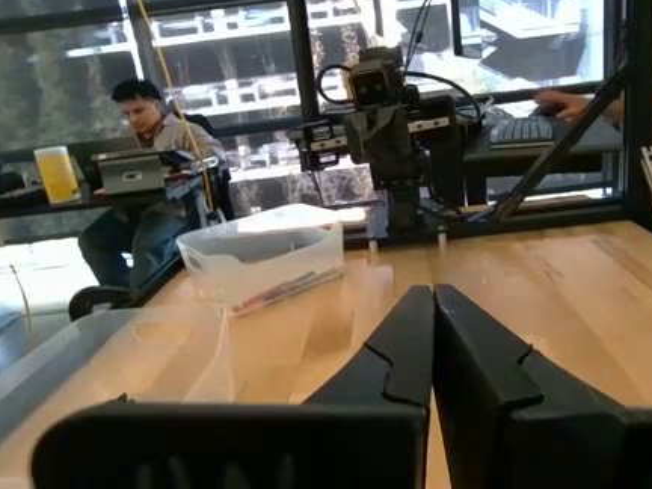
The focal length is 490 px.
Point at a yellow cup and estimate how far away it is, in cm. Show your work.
Position in the image: (56, 172)
Opposite edges: (49, 149), (67, 203)
Size in the image = √((67 - 49)² + (203 - 149)²) = 57 px
Actual size ≈ 21.9 cm
Distance from the camera = focal length × actual size / size in the image = 490 × 21.9 / 57 = 188.3 cm
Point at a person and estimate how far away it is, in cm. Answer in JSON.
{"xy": [148, 112], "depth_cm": 242.3}
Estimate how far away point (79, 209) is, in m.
1.905
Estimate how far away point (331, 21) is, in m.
2.842
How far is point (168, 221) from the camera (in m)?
2.333
